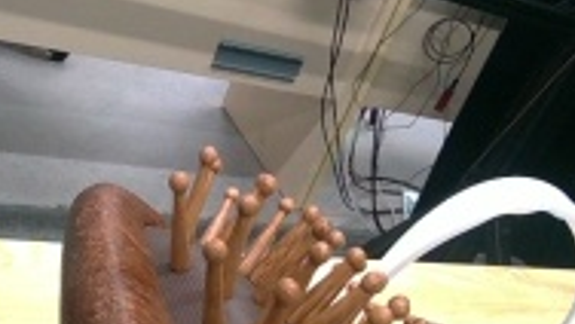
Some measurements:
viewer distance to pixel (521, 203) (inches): 6.7
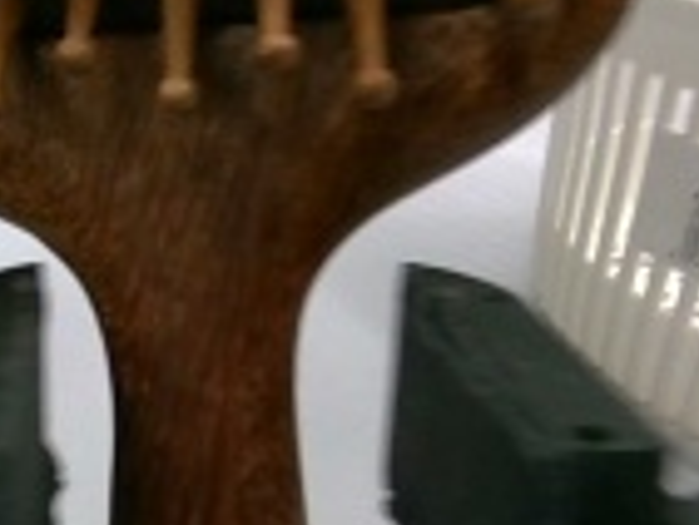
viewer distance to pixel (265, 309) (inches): 3.3
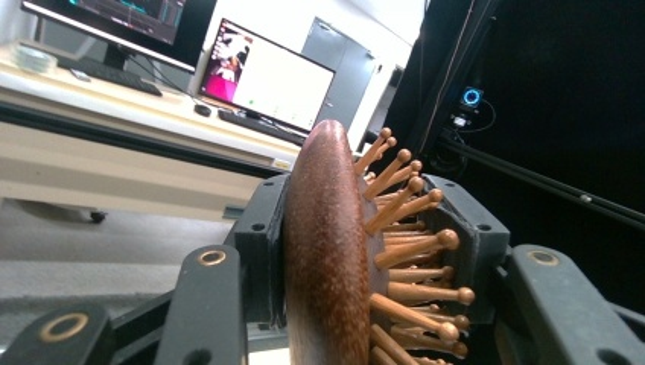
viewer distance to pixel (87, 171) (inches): 44.4
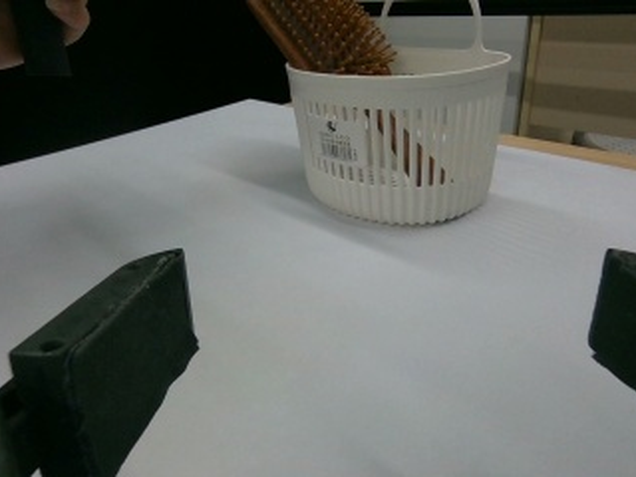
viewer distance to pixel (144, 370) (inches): 2.9
